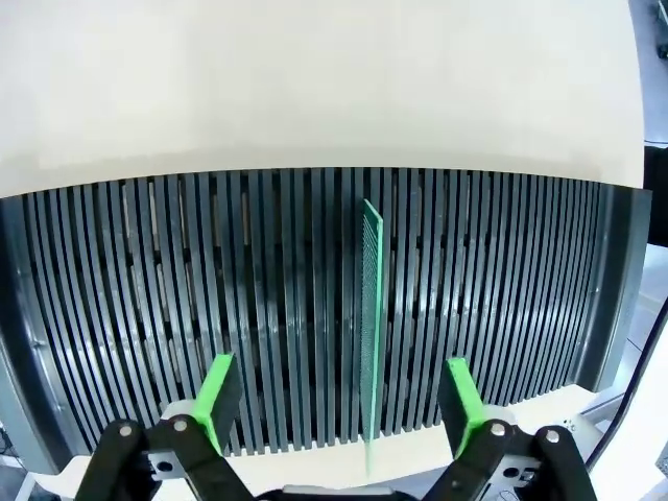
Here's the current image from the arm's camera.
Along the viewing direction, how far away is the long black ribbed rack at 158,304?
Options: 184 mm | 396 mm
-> 184 mm
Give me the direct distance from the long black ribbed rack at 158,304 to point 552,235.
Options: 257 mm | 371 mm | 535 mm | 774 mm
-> 257 mm
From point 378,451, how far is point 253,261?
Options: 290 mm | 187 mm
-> 187 mm
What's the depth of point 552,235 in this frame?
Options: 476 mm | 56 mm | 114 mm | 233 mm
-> 233 mm
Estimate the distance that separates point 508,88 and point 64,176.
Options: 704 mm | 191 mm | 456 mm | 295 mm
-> 295 mm
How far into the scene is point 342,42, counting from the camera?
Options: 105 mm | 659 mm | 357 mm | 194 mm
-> 194 mm
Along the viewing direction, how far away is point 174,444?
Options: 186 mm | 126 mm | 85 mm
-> 85 mm
